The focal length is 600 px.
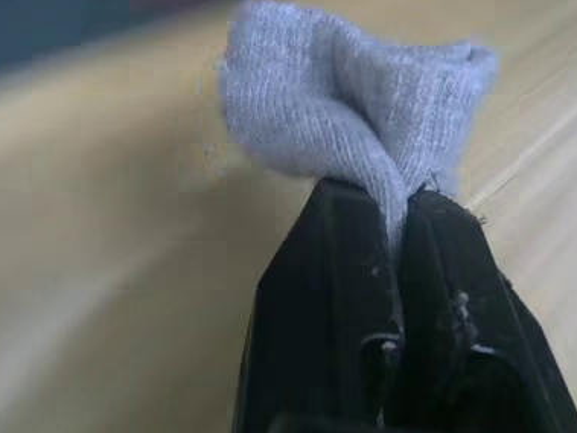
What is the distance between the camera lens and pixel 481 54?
97 millimetres

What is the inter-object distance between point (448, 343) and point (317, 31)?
2.31 inches

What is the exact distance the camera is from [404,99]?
87 mm

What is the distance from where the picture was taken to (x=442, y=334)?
0.065 metres

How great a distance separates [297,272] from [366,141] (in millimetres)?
26

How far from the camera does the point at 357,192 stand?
8.0 cm

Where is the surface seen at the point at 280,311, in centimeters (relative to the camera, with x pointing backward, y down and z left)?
(-6.6, 1.0, 0.1)

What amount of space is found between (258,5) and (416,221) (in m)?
0.049

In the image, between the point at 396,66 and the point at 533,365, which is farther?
the point at 396,66

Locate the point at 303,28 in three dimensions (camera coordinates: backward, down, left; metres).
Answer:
(-0.099, -0.032, -0.002)

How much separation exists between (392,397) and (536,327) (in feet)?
0.061

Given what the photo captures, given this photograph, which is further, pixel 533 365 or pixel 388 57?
pixel 388 57

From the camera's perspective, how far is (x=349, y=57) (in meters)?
0.095

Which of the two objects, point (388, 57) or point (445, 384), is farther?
point (388, 57)

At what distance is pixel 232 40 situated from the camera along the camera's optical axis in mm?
101

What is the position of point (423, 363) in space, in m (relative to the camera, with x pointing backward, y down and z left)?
(-0.067, 0.016, -0.015)

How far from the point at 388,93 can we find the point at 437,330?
1.51 inches

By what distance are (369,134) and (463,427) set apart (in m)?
0.042

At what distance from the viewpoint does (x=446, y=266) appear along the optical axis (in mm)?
69

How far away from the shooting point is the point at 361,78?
0.304 ft

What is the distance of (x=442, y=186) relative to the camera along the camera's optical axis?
90 mm
